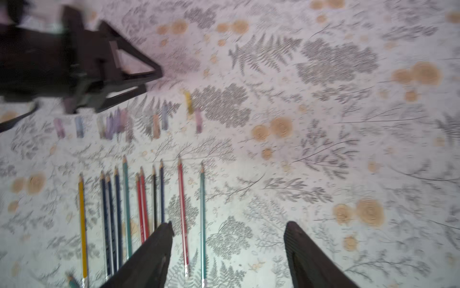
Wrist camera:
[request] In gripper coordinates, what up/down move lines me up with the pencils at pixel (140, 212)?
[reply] Down by 14.2cm.
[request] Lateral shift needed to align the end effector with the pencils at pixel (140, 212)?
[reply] Left by 15.4cm.
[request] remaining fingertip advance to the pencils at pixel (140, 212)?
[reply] 13.9cm.
